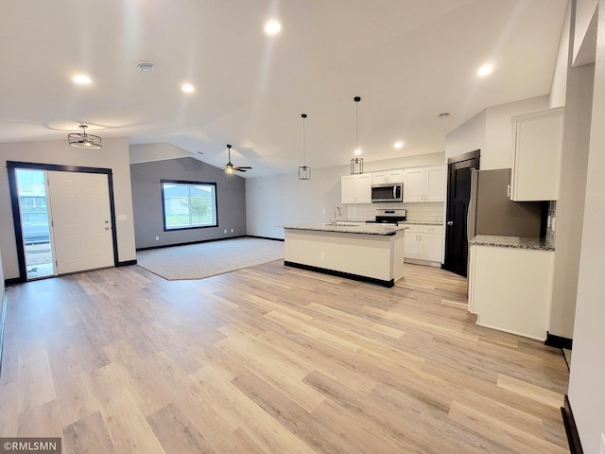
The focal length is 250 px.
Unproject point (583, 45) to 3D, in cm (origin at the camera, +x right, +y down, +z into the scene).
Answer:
(197, -127, 176)

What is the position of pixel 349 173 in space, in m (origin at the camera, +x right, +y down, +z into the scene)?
(1.30, -1.49, 7.00)

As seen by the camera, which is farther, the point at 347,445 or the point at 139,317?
the point at 139,317

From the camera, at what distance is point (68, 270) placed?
196 inches

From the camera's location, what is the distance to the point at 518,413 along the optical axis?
5.15 feet

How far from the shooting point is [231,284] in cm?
421

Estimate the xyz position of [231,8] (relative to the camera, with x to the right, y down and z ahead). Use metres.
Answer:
(-0.57, -1.73, 1.99)

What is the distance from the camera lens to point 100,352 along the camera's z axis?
7.59 ft

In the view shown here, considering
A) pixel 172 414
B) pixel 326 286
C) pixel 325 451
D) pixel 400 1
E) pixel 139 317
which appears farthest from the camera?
pixel 326 286

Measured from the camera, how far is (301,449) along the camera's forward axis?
4.45ft

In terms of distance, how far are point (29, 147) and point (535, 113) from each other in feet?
24.1

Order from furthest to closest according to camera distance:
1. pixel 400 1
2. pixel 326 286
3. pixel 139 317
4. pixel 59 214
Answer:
pixel 59 214 → pixel 326 286 → pixel 139 317 → pixel 400 1

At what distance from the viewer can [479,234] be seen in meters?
3.22

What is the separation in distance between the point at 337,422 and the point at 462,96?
430cm

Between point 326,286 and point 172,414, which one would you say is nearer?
point 172,414

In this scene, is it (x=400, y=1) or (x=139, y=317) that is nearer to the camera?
(x=400, y=1)

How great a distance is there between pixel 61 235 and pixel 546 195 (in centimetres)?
737

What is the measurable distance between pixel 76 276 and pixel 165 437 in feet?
16.3

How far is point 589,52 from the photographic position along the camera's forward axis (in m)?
1.84

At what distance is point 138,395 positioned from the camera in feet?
5.81

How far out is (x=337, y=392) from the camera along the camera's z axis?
1.78m

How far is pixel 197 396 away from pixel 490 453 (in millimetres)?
1776

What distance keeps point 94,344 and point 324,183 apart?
6.46 metres
